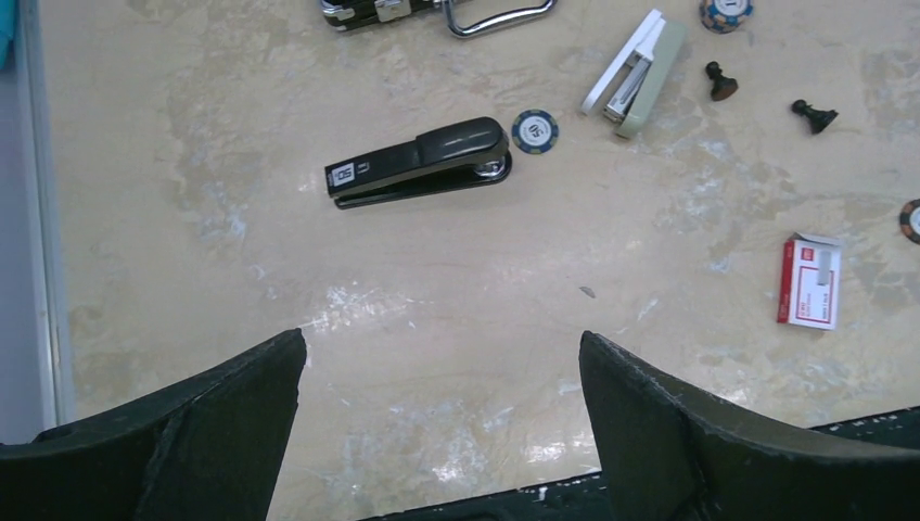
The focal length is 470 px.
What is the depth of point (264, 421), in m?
0.116
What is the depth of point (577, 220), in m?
0.392
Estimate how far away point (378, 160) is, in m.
0.350
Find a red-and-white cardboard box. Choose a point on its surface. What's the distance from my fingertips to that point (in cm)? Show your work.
Where the fingertips would meet: pixel (442, 341), depth ≈ 14.8 cm
Red-and-white cardboard box: pixel (809, 287), depth ≈ 36.7 cm
Ahead = object depth − fingertip depth = 36.7 − 14.8 = 21.9 cm
Right of the fingertips ≈ 28.1 cm
Down from the fingertips ≈ -0.6 cm
Total distance = √(ahead² + right² + down²) = √(21.9² + 28.1² + (-0.6)²) = 35.6 cm
